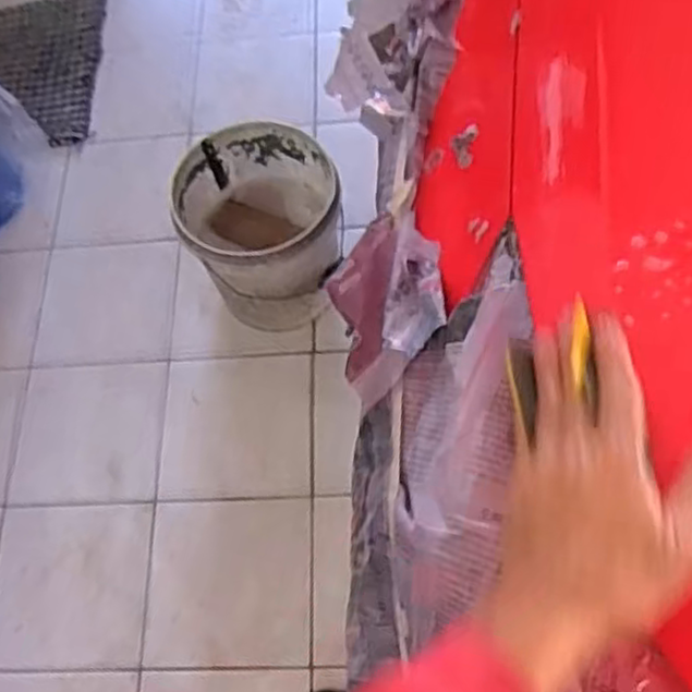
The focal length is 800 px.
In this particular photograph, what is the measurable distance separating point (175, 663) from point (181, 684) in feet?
0.119

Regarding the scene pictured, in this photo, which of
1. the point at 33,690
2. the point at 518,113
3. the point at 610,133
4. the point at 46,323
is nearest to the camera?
the point at 610,133

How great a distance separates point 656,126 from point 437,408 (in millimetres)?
230

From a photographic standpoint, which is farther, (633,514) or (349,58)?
(349,58)

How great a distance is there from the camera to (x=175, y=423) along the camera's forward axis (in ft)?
5.060

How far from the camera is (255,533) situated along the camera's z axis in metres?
1.426

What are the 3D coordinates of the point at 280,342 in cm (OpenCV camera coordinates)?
(-12.9, -0.6, 158.7)

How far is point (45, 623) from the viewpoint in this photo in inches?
54.11

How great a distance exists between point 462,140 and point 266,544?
0.957 metres

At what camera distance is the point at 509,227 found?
569 mm

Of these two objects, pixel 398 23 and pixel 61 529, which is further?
pixel 61 529

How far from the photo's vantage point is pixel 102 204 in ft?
5.823

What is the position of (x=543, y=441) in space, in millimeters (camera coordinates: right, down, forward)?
(111, 54, 455)

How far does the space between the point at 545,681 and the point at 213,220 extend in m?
1.305

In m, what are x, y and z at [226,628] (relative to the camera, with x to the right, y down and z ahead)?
(-0.206, 0.484, 1.362)

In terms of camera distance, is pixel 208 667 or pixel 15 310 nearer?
pixel 208 667

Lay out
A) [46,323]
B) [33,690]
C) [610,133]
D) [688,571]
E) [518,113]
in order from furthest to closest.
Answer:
1. [46,323]
2. [33,690]
3. [518,113]
4. [610,133]
5. [688,571]

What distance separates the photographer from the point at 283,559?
4.600 ft

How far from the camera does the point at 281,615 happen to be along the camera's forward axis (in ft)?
4.478

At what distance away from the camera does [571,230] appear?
0.544 meters

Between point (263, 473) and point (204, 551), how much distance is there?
17.5cm

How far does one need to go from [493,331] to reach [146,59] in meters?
1.703

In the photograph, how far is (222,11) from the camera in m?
2.000
